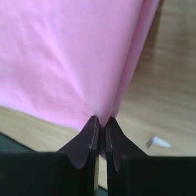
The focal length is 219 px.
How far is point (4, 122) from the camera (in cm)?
32.6
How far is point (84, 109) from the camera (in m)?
0.16
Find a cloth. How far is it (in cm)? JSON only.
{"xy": [39, 38], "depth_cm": 18.3}
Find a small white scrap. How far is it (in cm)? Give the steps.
Location: (159, 141)
Edge pixels: (147, 142), (167, 141)
Size in pixels = sqrt((167 - 147)**2 + (142 - 141)**2) = 20 px
Physical size ~ 1.7 cm
Depth = focal length * physical size / size in pixels = 219 * 1.7 / 20 = 18.6 cm
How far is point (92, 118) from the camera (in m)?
0.14
